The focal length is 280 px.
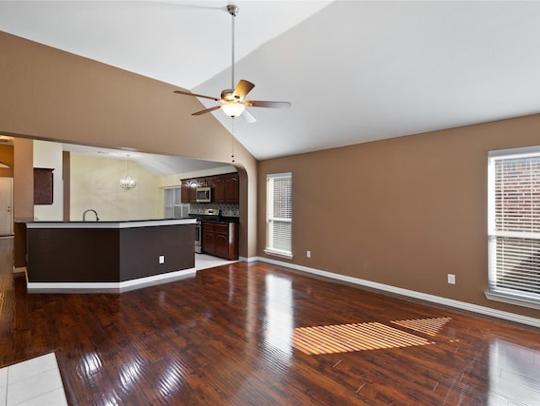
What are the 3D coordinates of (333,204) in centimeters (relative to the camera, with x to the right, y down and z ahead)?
(117, 3, 505)

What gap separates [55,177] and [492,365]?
819 centimetres

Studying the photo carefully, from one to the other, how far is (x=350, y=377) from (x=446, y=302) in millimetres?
2309

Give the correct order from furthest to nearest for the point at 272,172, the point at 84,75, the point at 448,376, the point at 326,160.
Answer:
the point at 272,172 → the point at 326,160 → the point at 84,75 → the point at 448,376

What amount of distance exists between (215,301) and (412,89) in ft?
12.2

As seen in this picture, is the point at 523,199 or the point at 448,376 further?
the point at 523,199

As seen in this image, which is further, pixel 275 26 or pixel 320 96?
pixel 320 96

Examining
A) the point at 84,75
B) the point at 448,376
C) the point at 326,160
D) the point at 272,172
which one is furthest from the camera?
the point at 272,172

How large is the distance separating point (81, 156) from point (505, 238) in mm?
10566

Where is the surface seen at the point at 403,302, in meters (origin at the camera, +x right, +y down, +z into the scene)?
(1.88, 1.40, 3.85)

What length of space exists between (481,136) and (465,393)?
9.58 feet

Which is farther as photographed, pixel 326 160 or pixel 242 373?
pixel 326 160

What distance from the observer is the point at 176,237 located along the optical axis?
509cm

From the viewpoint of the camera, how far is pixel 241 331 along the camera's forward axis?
9.83 feet

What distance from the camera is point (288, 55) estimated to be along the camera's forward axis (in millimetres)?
3317

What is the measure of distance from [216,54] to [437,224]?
373 cm

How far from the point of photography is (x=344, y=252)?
16.0 feet

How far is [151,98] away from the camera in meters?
4.33

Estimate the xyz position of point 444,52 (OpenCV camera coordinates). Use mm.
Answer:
(1711, -1470, 2686)

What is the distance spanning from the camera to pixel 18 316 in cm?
335

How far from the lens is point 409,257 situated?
409 centimetres

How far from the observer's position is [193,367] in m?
2.34

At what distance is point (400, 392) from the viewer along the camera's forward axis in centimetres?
203
